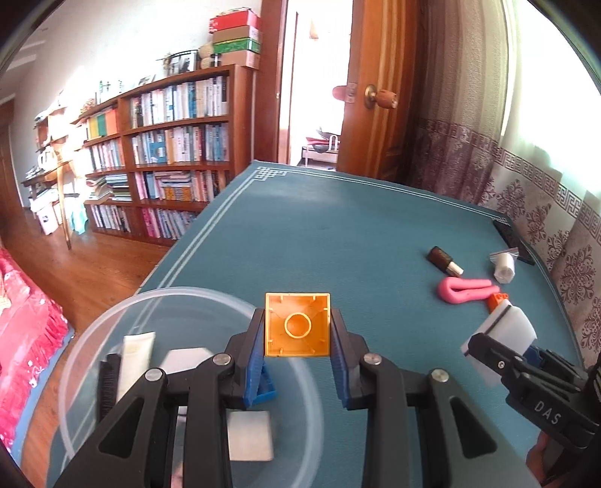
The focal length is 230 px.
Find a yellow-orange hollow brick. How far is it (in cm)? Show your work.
Location: (297, 323)
Edges: (297, 293), (297, 357)
Span in the image = 357 − 293 = 64 px
Real span ≈ 3.2 cm
Depth = focal length × real span ÷ span in the image = 230 × 3.2 ÷ 64 = 11.5 cm
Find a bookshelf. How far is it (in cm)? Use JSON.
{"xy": [168, 157], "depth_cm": 109.2}
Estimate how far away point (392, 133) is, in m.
0.688
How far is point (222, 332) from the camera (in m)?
0.195
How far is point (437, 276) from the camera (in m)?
0.280
